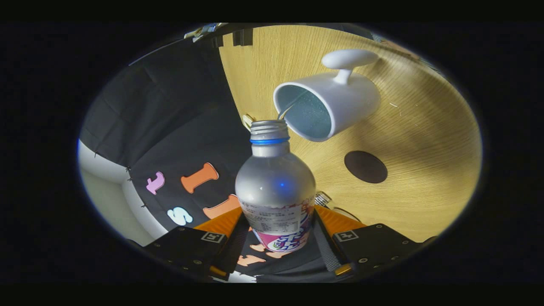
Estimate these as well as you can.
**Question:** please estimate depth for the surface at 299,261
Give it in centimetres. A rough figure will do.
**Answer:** The depth is 60 centimetres.

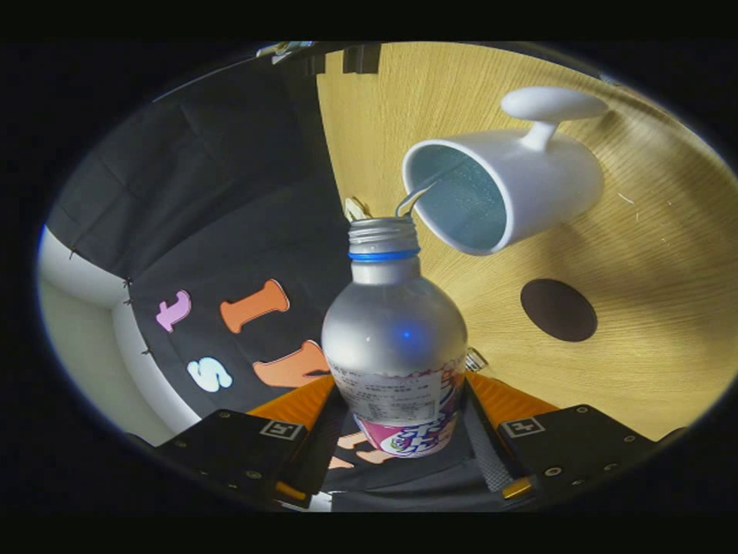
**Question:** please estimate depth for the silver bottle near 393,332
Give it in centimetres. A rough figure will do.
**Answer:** The depth is 9 centimetres.

